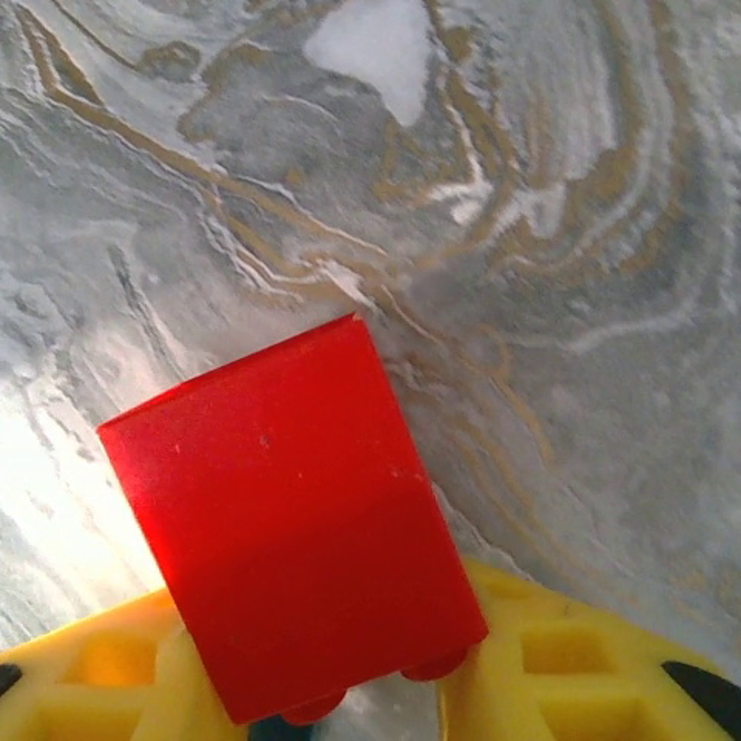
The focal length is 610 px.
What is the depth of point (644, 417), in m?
0.094
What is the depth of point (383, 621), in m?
0.067
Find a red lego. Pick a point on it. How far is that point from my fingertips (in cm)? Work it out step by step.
Where the fingertips would meet: at (340, 599), depth ≈ 9.3 cm
Red lego: at (272, 474), depth ≈ 6.6 cm
Forward = object depth − fingertip depth = 6.6 − 9.3 = -2.7 cm
Right of the fingertips ≈ -0.8 cm
Down from the fingertips ≈ -2.4 cm
Total distance = √(forward² + right² + down²) = √((-2.7)² + (-0.8)² + (-2.4)²) = 3.7 cm
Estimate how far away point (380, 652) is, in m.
0.068
